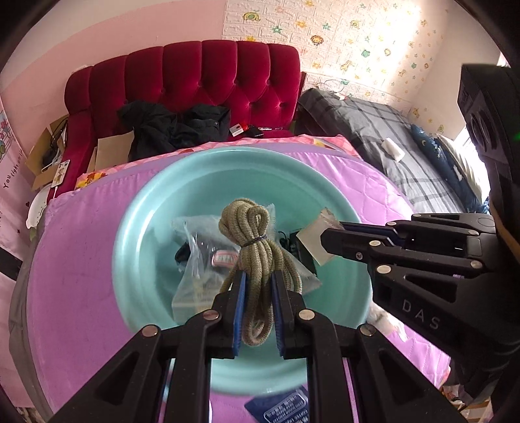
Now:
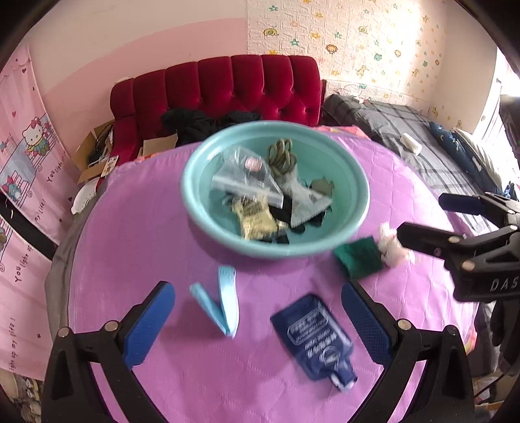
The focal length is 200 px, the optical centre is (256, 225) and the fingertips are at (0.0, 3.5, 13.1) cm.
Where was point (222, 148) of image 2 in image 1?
[167, 195]
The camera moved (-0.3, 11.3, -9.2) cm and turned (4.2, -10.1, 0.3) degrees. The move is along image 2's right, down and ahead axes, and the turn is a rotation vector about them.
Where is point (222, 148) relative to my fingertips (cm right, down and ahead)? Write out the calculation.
In image 1: (167, 195)
Lens distortion: small
Without the rotation = (167, 195) rotated by (-4.2, 10.1, -0.3) degrees = (207, 212)
Disparity in y = 212 − 148 = 64 px
Pixels from centre = 212 − 225 = -13 px
Depth = (focal length × move down − pixels from centre × move ahead) / disparity = (200 × 11.3 − (-13) × (-9.2)) / 64 = (2260 − 119.6) / 64 = 2140.4 / 64 = 33.4 cm
Right of the camera ≈ -6.1 cm
Down from the camera ≈ -13.6 cm
Offset = (right, down, depth) − fingertips = (-6.1, -13.6, 33.4) − (0.0, 3.5, 13.1) = (-6.1, -17.1, 20.3) cm
Would the fingertips close on that exact spot? no
